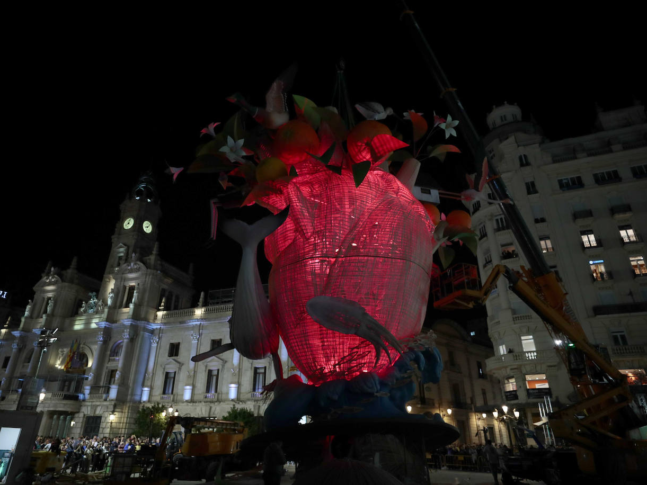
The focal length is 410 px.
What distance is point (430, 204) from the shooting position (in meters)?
7.54

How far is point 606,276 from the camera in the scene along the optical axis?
31017 mm

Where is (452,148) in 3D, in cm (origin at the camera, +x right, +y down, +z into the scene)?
(213, -156, 693)

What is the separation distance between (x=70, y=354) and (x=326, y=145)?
4505cm

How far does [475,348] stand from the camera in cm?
4278

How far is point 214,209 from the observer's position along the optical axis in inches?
251

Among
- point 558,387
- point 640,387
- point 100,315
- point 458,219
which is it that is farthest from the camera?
point 100,315

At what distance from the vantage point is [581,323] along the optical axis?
2944 centimetres

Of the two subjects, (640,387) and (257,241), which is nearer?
(257,241)

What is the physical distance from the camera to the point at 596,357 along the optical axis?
45.5 ft

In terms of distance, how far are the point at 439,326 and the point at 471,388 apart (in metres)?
6.90

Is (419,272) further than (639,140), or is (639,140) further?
(639,140)

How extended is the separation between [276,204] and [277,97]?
68.0 inches

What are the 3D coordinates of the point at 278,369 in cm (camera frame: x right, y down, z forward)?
(-71, 199, 646)

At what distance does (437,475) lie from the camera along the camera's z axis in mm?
16400

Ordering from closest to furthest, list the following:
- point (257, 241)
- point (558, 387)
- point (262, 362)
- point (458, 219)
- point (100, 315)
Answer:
point (257, 241), point (458, 219), point (558, 387), point (262, 362), point (100, 315)

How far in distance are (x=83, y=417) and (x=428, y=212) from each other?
135 ft

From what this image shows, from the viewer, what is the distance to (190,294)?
158 ft

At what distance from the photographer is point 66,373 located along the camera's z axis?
40176 millimetres

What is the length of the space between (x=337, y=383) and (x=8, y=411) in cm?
1301

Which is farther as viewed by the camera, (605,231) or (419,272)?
(605,231)

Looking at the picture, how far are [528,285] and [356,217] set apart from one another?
1091 cm

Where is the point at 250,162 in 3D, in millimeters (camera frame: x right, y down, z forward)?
(-1155, -1257, 6483)
